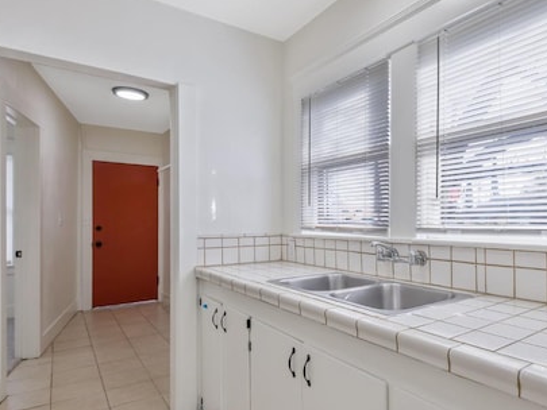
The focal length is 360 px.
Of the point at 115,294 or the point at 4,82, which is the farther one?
the point at 115,294

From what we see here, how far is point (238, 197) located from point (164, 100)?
217 centimetres

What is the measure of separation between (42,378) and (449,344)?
328 centimetres

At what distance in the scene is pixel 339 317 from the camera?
1.09 metres

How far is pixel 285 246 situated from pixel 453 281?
1.44 m

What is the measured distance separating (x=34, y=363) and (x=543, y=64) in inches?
161

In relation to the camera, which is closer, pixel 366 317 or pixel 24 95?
pixel 366 317

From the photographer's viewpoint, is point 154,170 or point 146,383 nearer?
point 146,383

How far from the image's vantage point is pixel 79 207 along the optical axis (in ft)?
17.5

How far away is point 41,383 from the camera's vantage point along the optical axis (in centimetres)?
294

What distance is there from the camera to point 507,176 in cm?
132

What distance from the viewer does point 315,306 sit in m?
1.21

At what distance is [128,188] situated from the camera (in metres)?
5.68

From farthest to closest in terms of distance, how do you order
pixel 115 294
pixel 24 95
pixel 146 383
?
pixel 115 294
pixel 24 95
pixel 146 383

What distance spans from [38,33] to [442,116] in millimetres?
2018

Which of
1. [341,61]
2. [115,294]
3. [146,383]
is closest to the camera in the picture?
[341,61]

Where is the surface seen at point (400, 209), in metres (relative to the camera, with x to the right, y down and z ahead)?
(0.65, 0.03, 1.77)

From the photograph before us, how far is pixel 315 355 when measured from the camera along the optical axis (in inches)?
48.4

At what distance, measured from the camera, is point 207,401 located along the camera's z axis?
7.21ft

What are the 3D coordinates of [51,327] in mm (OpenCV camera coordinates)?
(-2148, 1241, 3976)

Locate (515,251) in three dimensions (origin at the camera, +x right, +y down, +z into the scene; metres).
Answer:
(0.89, 0.17, 1.20)

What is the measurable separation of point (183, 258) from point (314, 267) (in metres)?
0.80

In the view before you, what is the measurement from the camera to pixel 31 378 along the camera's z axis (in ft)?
10.0
